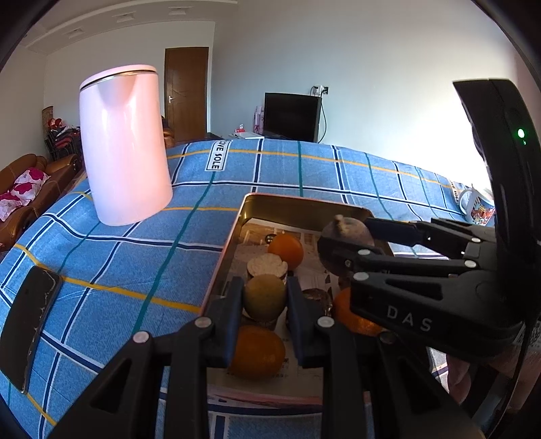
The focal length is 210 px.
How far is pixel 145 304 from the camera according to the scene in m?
0.151

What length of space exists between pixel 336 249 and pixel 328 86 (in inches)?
69.53

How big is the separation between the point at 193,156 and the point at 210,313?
1.162ft

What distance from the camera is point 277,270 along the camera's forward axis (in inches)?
6.31

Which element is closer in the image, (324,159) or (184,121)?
(324,159)

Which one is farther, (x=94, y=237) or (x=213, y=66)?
(x=213, y=66)

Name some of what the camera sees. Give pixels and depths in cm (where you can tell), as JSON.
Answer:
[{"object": "gold metal tray", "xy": [290, 203], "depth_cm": 23.4}, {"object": "tall pink kettle", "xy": [125, 149], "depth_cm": 19.9}, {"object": "black phone", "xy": [30, 331]}, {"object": "printed mug", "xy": [478, 209]}, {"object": "small green-brown fruit", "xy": [264, 296], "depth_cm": 10.3}]

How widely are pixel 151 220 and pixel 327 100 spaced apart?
1.717m

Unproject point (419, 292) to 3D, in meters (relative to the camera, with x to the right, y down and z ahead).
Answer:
(0.063, 0.025, 0.064)

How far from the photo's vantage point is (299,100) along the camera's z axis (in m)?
1.453

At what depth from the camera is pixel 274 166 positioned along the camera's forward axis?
0.363 metres

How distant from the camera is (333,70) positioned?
3.988 ft

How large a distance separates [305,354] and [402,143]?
4.742 ft

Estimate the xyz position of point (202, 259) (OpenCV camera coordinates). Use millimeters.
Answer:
(-64, 29, 205)

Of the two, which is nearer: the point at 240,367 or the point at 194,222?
the point at 240,367

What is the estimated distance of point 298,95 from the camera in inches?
56.53

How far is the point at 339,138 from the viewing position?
4.805 ft

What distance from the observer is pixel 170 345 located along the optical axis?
0.217 feet
